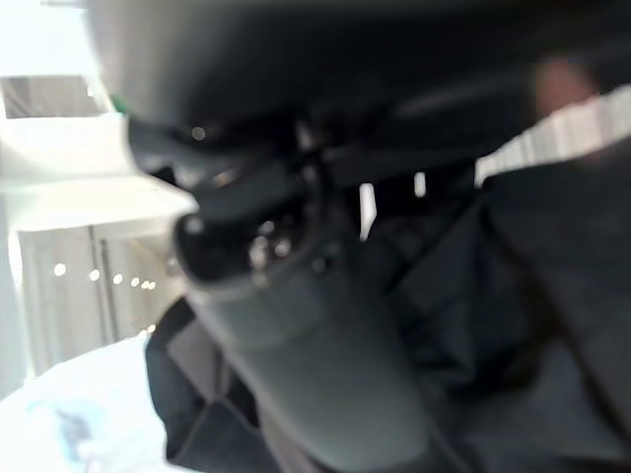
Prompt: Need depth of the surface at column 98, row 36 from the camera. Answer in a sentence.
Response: The estimated depth of the surface at column 98, row 36 from the camera is 46 mm.

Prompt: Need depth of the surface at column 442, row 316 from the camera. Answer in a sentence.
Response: The estimated depth of the surface at column 442, row 316 from the camera is 116 mm.

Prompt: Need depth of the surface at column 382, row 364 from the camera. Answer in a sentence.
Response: The estimated depth of the surface at column 382, row 364 from the camera is 88 mm.

